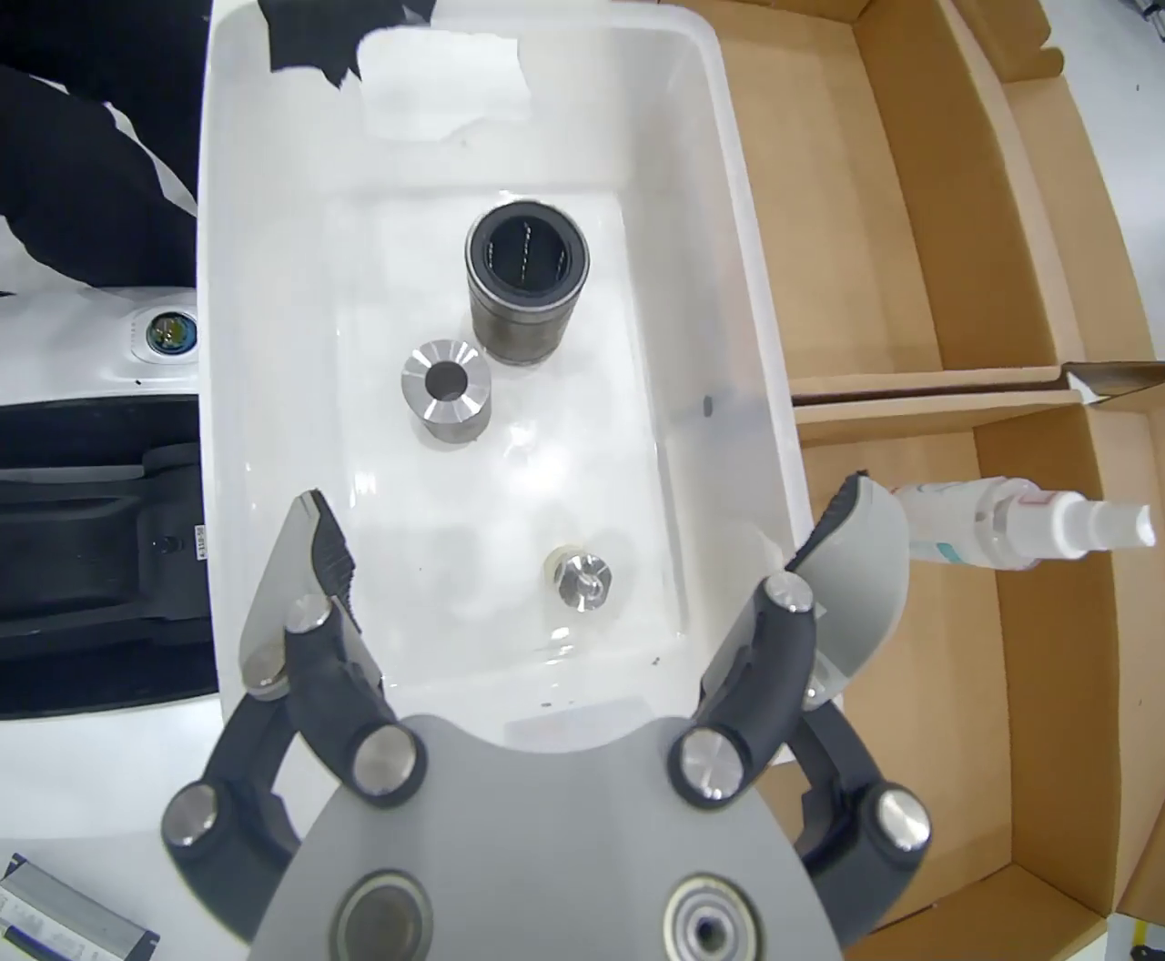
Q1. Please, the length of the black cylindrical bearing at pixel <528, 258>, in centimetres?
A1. 7.3 cm

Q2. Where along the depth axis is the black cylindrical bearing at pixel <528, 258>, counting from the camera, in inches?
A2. 8.0 in

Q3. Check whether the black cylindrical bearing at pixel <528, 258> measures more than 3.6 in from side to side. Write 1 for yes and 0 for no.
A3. 0

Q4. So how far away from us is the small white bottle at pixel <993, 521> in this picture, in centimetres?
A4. 16.8 cm

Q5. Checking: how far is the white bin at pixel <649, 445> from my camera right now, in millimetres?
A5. 249 mm

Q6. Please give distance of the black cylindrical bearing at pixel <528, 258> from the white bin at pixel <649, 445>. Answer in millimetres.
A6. 117 mm

